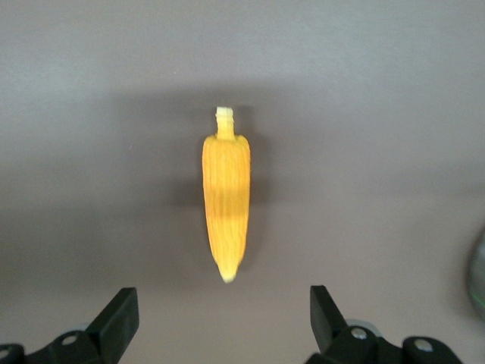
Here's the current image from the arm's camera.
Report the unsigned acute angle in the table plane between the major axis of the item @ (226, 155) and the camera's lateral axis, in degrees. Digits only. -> 90
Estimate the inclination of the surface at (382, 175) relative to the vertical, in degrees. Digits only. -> 90
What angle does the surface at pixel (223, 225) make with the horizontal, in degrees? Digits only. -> 5
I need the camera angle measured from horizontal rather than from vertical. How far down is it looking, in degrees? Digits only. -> 70
